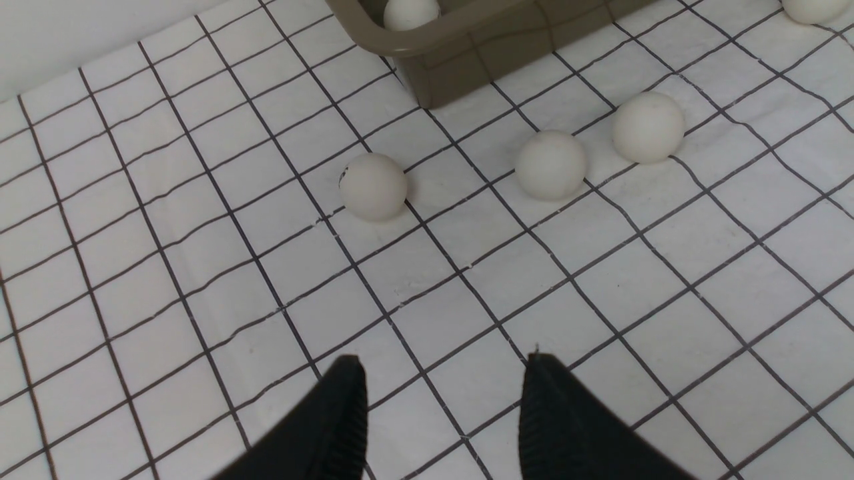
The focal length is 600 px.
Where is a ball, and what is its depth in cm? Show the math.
Location: (371, 182)
Edges: (339, 187), (407, 187)
Apparent span = 407 - 339 = 68 px
True span ≈ 3.9 cm
Distance = focal length × true span / apparent span = 600 × 3.9 / 68 = 34.4 cm
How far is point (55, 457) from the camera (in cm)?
31.8
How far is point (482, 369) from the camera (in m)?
0.31
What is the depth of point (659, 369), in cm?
30.5
